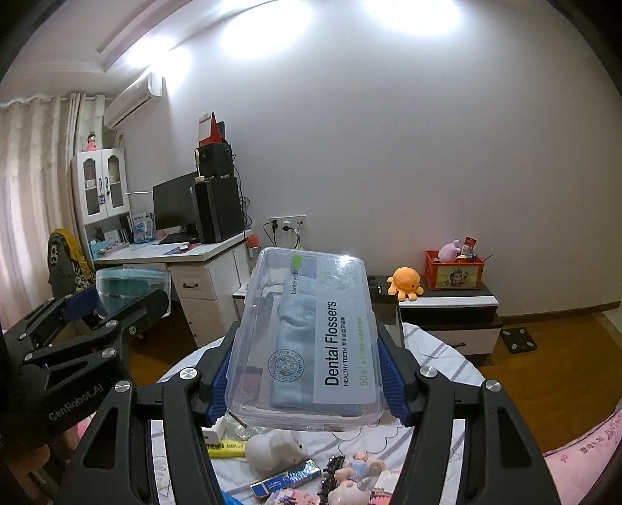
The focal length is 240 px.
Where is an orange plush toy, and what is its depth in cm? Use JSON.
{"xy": [406, 283], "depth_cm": 109.5}
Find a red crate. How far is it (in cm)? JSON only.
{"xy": [452, 270], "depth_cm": 107.8}
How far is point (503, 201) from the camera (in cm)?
103.8
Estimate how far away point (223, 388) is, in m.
0.077
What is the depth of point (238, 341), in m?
0.090
